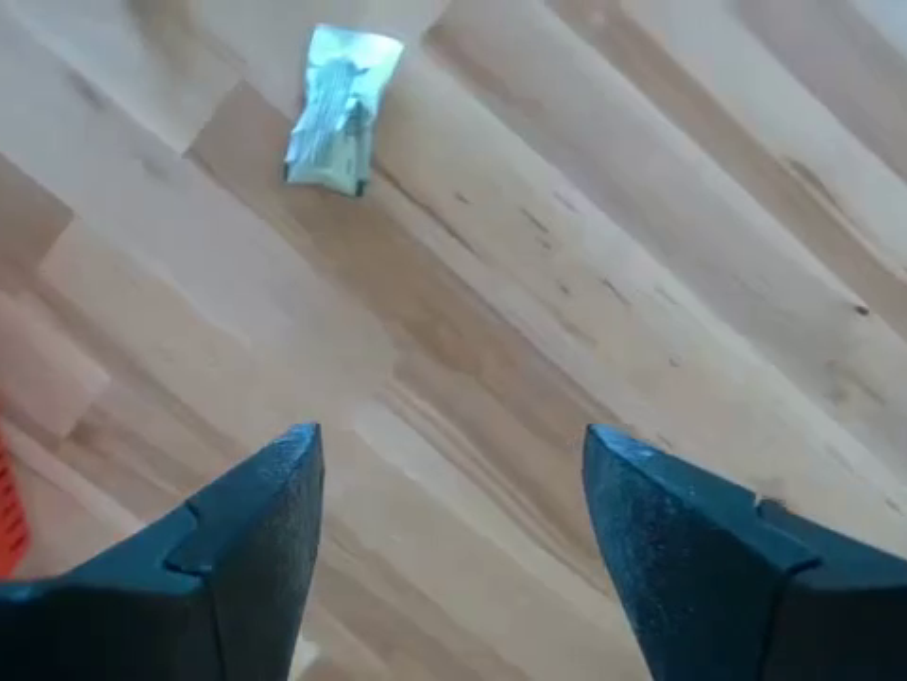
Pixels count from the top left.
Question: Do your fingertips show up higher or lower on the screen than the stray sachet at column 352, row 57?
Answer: lower

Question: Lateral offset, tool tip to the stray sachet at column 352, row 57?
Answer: 3.0 cm left

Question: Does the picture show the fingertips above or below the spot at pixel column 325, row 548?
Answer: above

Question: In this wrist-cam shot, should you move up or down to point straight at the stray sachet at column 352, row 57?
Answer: up

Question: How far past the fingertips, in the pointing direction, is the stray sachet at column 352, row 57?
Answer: roughly 16.5 cm

